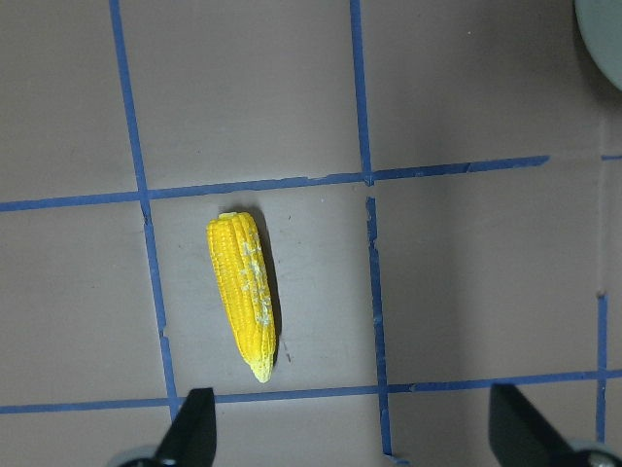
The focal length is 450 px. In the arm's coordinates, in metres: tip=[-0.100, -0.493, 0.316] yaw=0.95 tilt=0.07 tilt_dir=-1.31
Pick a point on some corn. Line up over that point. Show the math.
Corn: at (236, 255)
Going straight down, the gripper lands at: (339, 239)
Gap right in the picture ≈ -0.101 m
Gap up in the picture ≈ -0.007 m
Picture right, in the arm's axes = (cos(yaw), sin(yaw)) = (cos(0.95), sin(0.95)) = (0.582, 0.813)
Picture up, in the arm's axes = (-sin(yaw), cos(yaw)) = (-0.813, 0.582)
Move = gap right · picture right + gap up · picture up = -0.101 · (0.582, 0.813) + (-0.007) · (-0.813, 0.582) = (-0.053, -0.086) m
Target = tip + move = (-0.100, -0.493) + (-0.053, -0.086) = (-0.153, -0.579) m
Length of the move = √((-0.053)² + (-0.086)²) = 0.101 m
Already lined up (within 0.02 m)? 0.101 ≥ 0.02, so no
